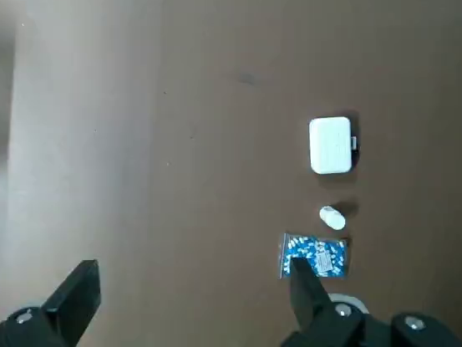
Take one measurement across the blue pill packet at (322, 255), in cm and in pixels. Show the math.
Actual size ≈ 14.0 cm
Endpoints: (280, 255), (347, 255)
Size in pixels = 347 − 280 = 67 px
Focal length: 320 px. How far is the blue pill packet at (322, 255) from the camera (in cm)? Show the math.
Distance = focal length × actual size ÷ size in pixels = 320 × 14.0 ÷ 67 = 66.9 cm
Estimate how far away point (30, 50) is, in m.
0.62
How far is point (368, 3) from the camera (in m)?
0.63
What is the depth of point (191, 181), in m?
0.66
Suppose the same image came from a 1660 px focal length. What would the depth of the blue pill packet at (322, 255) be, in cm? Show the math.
Distance = focal length × actual size ÷ size in pixels = 1660 × 14.0 ÷ 67 = 346.9 cm
